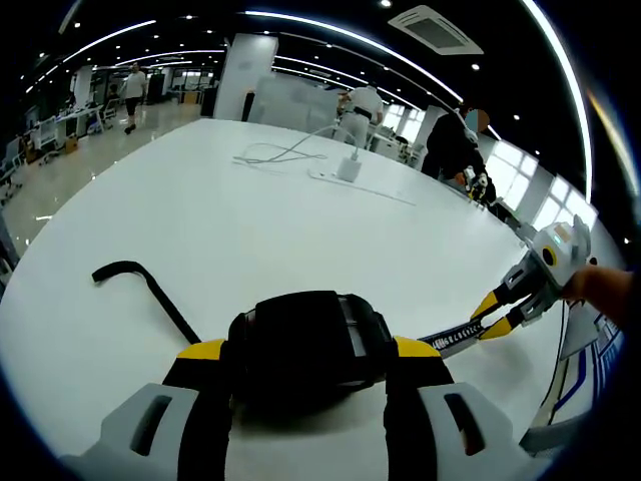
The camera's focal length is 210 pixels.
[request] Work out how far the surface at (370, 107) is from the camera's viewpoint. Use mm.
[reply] Around 2154 mm.
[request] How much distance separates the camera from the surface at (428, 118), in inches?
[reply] I'd say 185.7 in.
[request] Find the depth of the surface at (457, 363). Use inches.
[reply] About 6.7 in.
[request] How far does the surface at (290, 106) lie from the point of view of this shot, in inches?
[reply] Around 36.0 in.
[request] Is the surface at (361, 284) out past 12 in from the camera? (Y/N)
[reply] N
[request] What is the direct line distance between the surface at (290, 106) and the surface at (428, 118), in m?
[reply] 5.872 m
